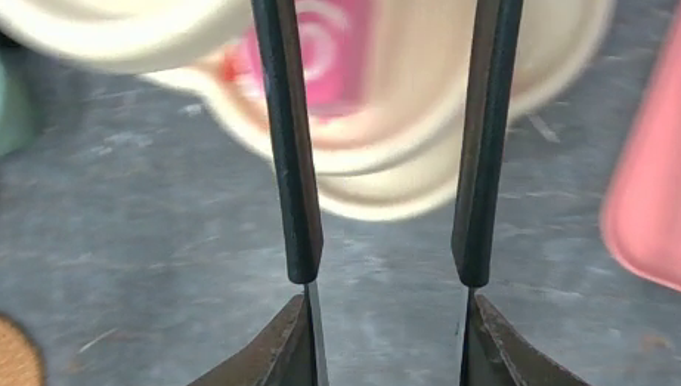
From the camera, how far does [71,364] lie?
45.8 cm

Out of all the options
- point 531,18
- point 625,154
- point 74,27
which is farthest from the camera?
point 531,18

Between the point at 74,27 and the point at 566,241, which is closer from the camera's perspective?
the point at 74,27

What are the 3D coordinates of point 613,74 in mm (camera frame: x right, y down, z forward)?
(167, -72, 381)

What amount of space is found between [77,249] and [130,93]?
0.379 ft

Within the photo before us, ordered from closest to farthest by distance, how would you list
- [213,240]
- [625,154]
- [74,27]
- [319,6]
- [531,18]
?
[74,27] < [319,6] < [625,154] < [531,18] < [213,240]

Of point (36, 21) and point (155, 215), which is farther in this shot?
point (155, 215)

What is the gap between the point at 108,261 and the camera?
1.504 ft

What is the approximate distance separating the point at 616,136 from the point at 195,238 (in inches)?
11.06

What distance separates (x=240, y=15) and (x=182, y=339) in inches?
12.09

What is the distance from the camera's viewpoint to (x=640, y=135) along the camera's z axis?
0.369 metres

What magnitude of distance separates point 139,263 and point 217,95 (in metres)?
0.197

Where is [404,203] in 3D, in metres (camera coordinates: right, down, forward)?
(0.040, 0.007, 0.394)

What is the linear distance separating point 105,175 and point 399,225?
213mm

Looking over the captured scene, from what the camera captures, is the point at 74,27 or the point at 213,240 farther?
the point at 213,240

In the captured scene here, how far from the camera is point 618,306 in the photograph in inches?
14.42

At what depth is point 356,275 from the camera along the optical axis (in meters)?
0.411

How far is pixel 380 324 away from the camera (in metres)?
0.403

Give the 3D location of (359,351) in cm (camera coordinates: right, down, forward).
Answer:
(1.3, 10.2, 40.5)

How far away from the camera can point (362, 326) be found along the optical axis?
0.406 metres

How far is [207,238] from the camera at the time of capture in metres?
0.440

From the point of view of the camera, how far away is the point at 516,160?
0.391 metres

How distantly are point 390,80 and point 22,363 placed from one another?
35.0 cm
